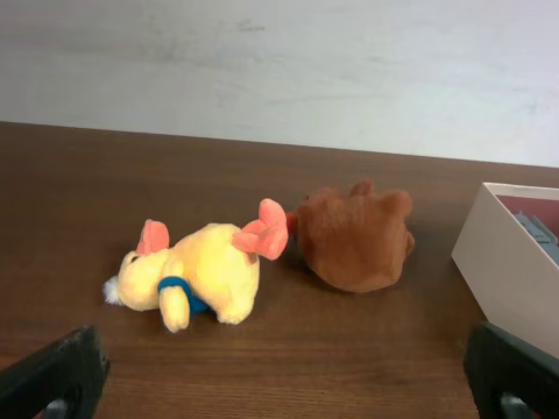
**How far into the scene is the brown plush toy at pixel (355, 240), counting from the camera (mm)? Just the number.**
325

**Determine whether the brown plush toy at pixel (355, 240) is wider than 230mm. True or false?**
False

